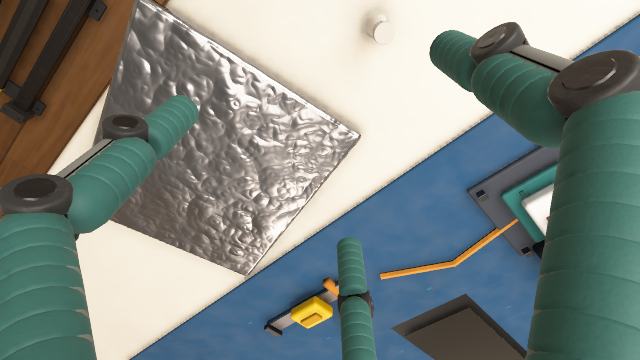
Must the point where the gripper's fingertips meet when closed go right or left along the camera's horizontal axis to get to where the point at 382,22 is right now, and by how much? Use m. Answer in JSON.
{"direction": "right", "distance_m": 0.049}

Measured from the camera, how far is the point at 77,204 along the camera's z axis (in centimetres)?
8.5

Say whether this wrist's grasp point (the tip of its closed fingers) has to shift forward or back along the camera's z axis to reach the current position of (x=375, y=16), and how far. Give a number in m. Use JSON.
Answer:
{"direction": "forward", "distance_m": 0.125}

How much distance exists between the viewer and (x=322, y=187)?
419 millimetres

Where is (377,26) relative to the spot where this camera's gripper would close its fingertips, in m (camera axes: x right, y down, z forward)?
(0.045, -0.109, 0.094)

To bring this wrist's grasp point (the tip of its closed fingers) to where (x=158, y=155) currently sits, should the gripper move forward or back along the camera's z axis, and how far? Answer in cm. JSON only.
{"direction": "back", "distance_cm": 4.0}

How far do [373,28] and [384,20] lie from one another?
0.011 metres

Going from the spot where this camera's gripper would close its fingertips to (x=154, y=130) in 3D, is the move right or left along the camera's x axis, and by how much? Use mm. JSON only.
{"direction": "left", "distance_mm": 65}

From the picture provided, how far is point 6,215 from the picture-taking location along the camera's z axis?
7.6cm

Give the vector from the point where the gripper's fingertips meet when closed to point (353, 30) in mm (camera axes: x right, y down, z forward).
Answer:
(31, -130, 146)

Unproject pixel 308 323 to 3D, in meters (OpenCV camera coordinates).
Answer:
(-0.019, 0.234, 0.518)

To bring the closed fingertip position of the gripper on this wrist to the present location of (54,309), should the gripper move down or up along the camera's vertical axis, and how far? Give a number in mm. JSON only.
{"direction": "down", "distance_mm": 42}

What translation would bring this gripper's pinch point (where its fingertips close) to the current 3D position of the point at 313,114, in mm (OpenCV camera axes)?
(-9, -55, 181)

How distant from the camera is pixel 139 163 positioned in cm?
10.7

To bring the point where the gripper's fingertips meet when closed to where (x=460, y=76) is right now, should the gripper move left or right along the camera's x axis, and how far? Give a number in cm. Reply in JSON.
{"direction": "right", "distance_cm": 4.5}

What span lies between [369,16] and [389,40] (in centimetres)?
5.1

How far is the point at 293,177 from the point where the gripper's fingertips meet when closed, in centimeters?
23.1

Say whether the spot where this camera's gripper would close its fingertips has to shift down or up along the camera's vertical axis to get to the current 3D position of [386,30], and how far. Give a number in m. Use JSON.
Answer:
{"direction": "up", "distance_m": 0.107}

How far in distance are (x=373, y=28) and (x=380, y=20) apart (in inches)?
0.65

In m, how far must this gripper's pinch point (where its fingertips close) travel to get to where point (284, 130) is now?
0.201
